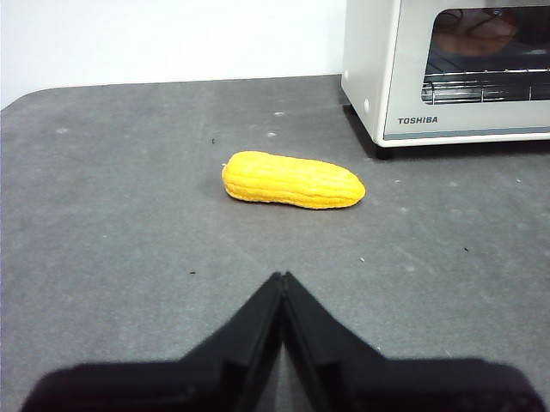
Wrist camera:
Input: The yellow corn cob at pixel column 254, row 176 right of the gripper? Reply YES or NO.
Output: NO
Input: gripper pushed 11 cm where it points... still short of the yellow corn cob? Reply YES or NO.
Output: YES
